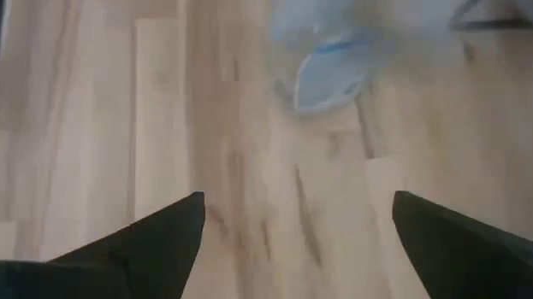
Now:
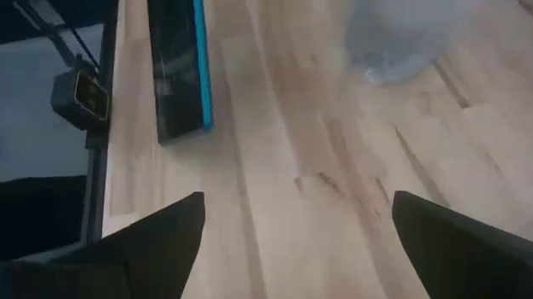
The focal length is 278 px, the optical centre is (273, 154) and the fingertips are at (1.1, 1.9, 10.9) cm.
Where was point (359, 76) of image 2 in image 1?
[277, 101]
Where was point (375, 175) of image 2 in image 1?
[262, 217]
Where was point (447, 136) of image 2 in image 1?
[343, 186]
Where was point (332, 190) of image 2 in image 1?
[217, 226]
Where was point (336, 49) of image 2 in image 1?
[260, 59]
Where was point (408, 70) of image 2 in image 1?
[328, 104]
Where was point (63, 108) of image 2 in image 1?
out of view
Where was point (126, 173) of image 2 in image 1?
[5, 165]
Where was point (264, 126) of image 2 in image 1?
[167, 137]
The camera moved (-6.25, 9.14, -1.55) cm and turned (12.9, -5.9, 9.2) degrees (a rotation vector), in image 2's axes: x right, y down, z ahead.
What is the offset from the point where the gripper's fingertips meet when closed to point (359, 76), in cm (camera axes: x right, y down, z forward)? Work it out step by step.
In image 1: (277, 101)
Lens distortion: small
With the camera's turn undone = (277, 101) rotated by (-12.9, 5.9, -9.2) degrees = (302, 162)
Disparity in y = 162 − 76 = 86 px
Pixels from centre = 162 − 154 = 8 px
Depth = (focal length × move down − pixels from centre × move ahead) ÷ disparity = (278 × 9.14 − 8 × (-1.55)) ÷ 86 = (2540.92 − (-12.4)) ÷ 86 = 2553.32 ÷ 86 = 29.7 cm
Right of the camera = (x − centre x) × depth ÷ focal length = (359 − 273) × 29.7 ÷ 278 = 9.2 cm
Down from the camera = (y − centre y) × depth ÷ focal length = (76 − 154) × 29.7 ÷ 278 = -8.3 cm
Offset = (right, down, depth) − fingertips = (9.2, -8.3, 29.7) − (1.1, 1.9, 10.9) = (8.1, -10.2, 18.8) cm
Is that point where the fingertips would close? no
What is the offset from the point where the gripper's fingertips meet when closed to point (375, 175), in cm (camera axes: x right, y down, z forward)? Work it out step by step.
In image 1: (262, 217)
Lens distortion: small
With the camera's turn undone = (262, 217) rotated by (-12.9, 5.9, -9.2) degrees = (307, 286)
Disparity in y = 286 − 175 = 111 px
Pixels from centre = 286 − 154 = 132 px
Depth = (focal length × move down − pixels from centre × move ahead) ÷ disparity = (278 × 9.14 − 132 × (-1.55)) ÷ 111 = (2540.92 − (-204.6)) ÷ 111 = 2745.52 ÷ 111 = 24.7 cm
Right of the camera = (x − centre x) × depth ÷ focal length = (375 − 273) × 24.7 ÷ 278 = 9.1 cm
Down from the camera = (y − centre y) × depth ÷ focal length = (175 − 154) × 24.7 ÷ 278 = 1.9 cm
Offset = (right, down, depth) − fingertips = (9.1, 1.9, 24.7) − (1.1, 1.9, 10.9) = (8.0, 0.0, 13.8) cm
Is that point where the fingertips would close? no
